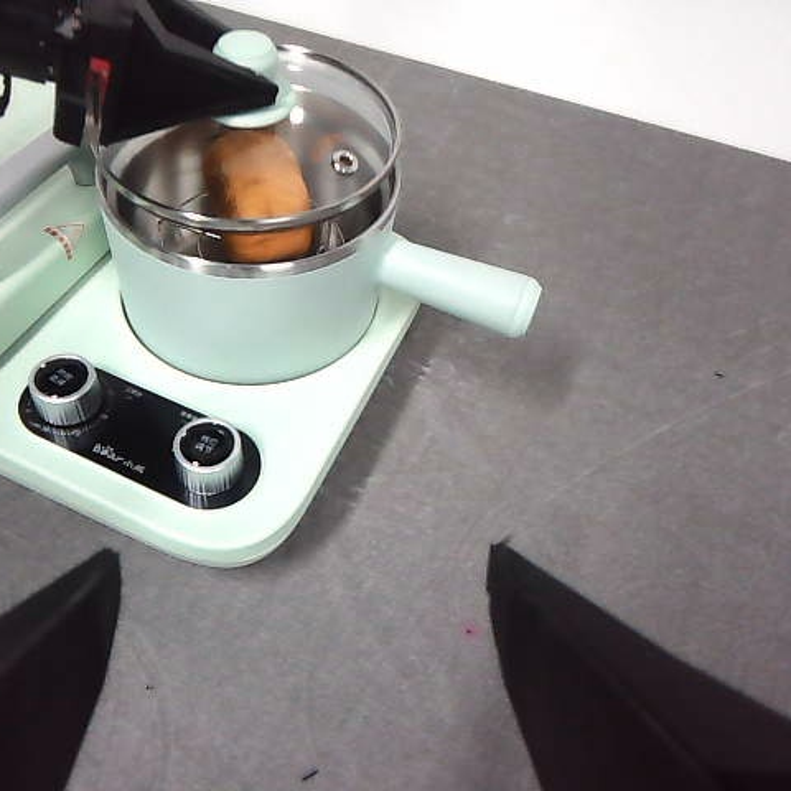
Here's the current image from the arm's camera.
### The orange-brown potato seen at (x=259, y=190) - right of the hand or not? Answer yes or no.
No.

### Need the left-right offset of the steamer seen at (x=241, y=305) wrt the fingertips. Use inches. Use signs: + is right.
-1.2

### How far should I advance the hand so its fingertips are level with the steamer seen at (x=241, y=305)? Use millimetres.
242

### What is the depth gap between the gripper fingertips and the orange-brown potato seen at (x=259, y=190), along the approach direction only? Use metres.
0.269

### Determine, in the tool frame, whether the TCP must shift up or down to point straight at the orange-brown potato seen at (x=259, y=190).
up

